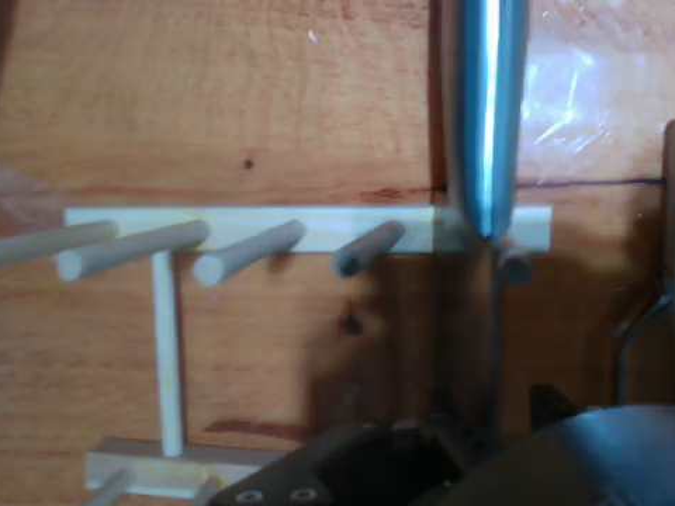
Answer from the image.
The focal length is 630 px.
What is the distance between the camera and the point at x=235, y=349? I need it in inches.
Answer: 12.1in
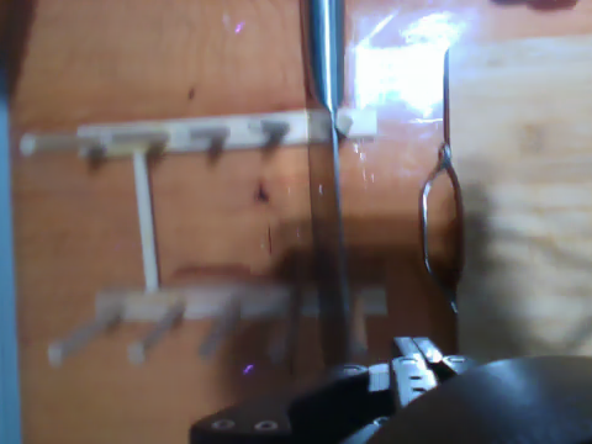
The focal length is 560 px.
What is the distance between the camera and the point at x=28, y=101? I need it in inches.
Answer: 16.7in
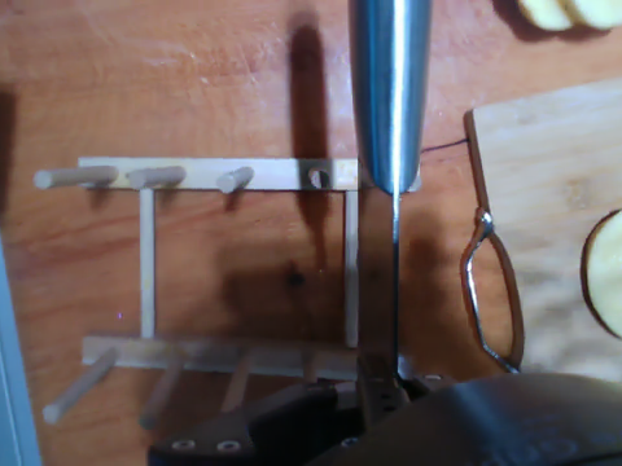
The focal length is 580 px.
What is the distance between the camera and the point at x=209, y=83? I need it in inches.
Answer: 14.7in
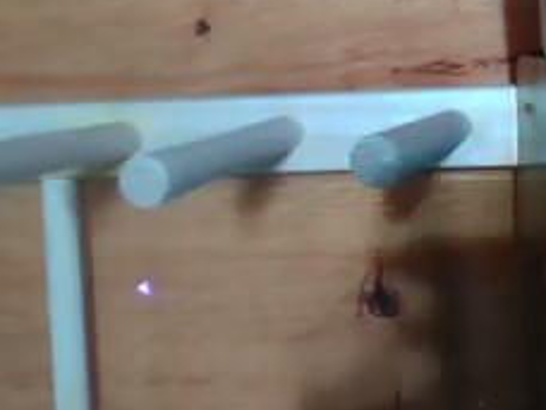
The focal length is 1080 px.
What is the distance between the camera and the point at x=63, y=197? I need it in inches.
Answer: 12.1in
